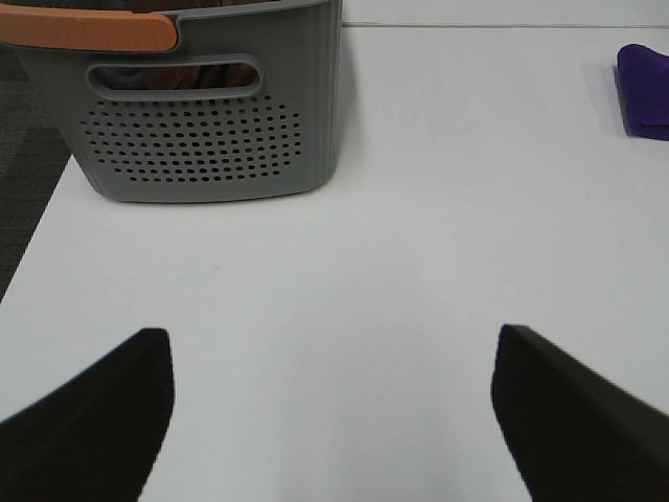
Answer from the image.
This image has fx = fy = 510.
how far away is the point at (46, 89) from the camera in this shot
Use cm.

Roughly 36.8 centimeters from the viewpoint.

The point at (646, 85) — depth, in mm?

I'd estimate 554 millimeters.

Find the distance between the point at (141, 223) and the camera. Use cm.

The camera is 46.3 centimeters from the point at (141, 223).

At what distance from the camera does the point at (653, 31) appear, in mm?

Roughly 676 millimeters from the viewpoint.

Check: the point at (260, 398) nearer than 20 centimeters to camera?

No.

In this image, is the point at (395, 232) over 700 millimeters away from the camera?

No.

